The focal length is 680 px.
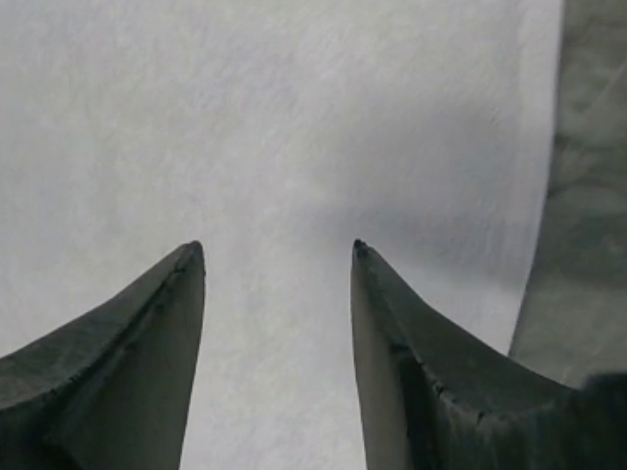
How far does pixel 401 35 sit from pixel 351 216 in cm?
5.1

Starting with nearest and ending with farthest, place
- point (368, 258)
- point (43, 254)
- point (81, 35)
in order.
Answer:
1. point (368, 258)
2. point (81, 35)
3. point (43, 254)

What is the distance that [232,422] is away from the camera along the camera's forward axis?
9.18 inches

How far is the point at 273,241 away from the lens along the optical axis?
196 mm

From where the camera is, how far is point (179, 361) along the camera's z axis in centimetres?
12.5

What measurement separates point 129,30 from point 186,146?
0.116ft

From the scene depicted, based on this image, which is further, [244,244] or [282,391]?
[282,391]

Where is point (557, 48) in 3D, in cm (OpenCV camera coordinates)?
(5.6, -4.3, 15.3)

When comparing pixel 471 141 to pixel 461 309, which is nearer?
pixel 471 141

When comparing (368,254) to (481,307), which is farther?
(481,307)

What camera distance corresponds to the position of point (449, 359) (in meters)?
0.087

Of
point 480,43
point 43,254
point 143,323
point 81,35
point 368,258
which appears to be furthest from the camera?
point 43,254

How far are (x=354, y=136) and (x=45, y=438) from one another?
0.414ft

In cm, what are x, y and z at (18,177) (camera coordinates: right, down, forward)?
(-9.3, -1.8, 21.0)

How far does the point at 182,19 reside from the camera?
0.172 metres

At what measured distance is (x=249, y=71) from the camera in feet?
0.572

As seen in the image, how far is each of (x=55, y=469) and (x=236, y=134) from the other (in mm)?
128

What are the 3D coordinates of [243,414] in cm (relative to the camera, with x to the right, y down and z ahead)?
(-2.4, 6.0, 23.0)

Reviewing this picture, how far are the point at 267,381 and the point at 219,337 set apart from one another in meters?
0.021

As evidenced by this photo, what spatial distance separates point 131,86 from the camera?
0.185 metres

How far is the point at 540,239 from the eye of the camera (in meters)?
0.176

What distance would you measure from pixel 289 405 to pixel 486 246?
86 millimetres

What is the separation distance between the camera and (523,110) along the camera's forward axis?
6.35 inches
